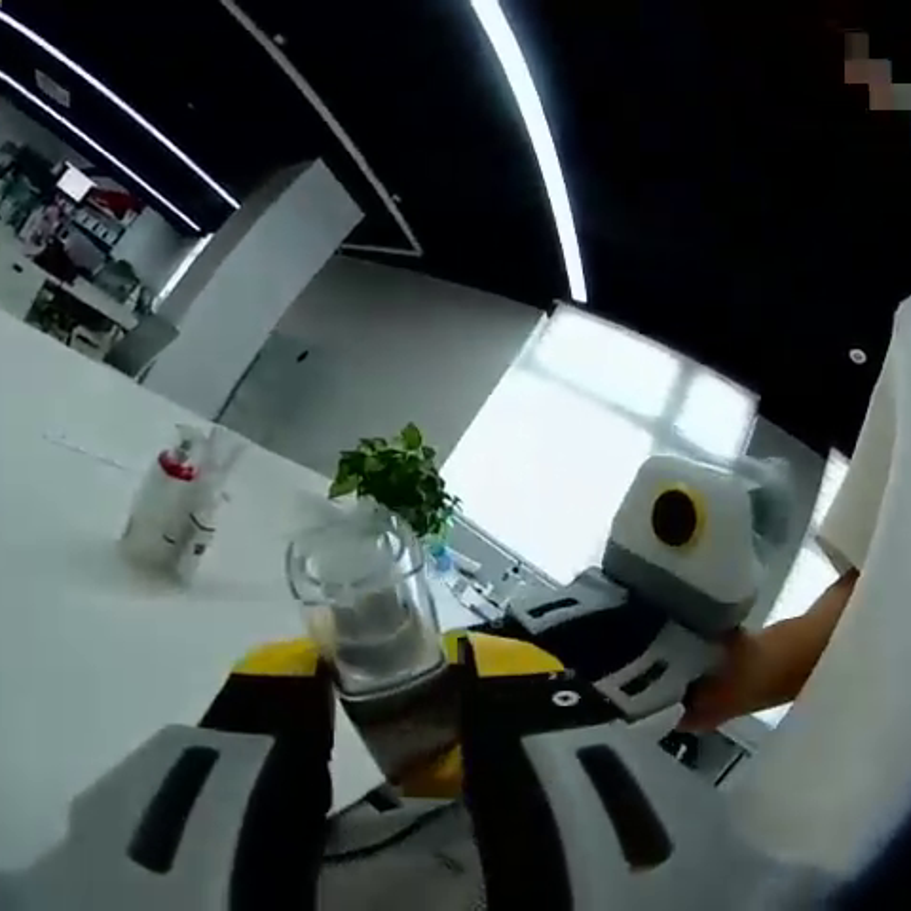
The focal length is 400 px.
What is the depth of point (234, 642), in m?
0.374
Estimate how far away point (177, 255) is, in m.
5.024
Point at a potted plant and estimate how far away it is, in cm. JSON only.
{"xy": [393, 473], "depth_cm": 108.4}
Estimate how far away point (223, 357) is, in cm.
278.7
